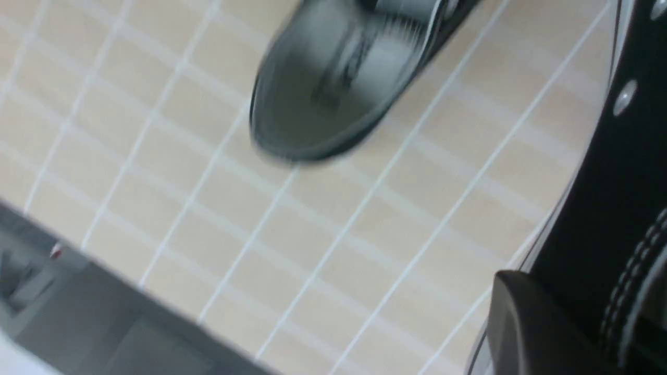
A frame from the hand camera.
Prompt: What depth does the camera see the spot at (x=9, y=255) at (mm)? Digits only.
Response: 488

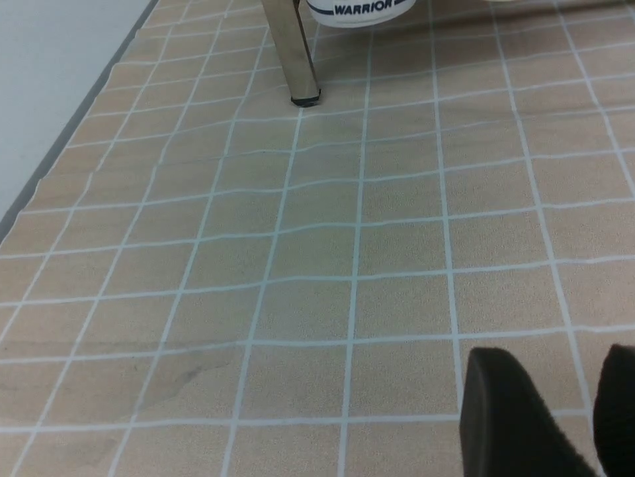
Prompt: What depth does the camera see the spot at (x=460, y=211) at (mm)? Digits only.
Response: 319

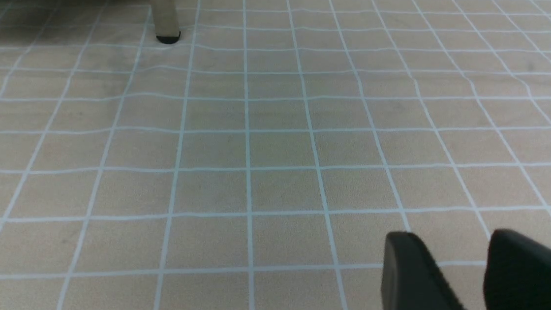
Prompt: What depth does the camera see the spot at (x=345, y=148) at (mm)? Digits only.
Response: 324

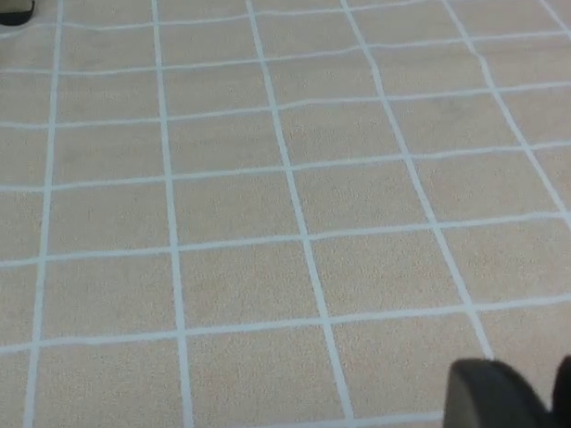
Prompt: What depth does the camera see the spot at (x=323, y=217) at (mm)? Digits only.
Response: 320

